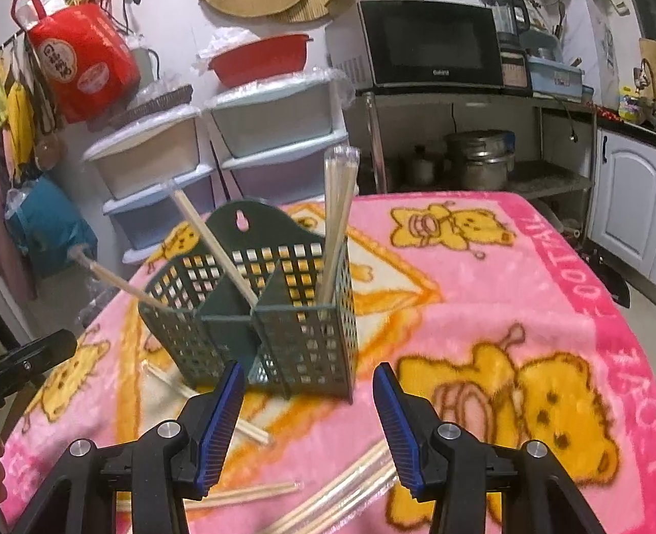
Prompt: Camera-to-point (x=456, y=60) range in meters? Return JSON.
Response: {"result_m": 0.662}

Prompt: I want to know how far point (x=191, y=251) is from the camera. Report lengths in meters. Return JSON.
Response: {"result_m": 0.282}

Prompt: Is point (x=402, y=133) farther from the camera than point (x=498, y=365)? Return JSON.
Response: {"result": true}

Prompt: Which of point (x=231, y=132) and point (x=533, y=174) is at the front, depth-wise? Return JSON.
Response: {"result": "point (x=231, y=132)"}

Prompt: Say how far point (x=191, y=251) is from point (x=533, y=174). Report lengths in meters. Return JSON.
Response: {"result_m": 1.418}

Prompt: Give the depth of point (x=57, y=321) relative to the camera. Report lengths in meters. Return JSON.
Response: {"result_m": 0.983}

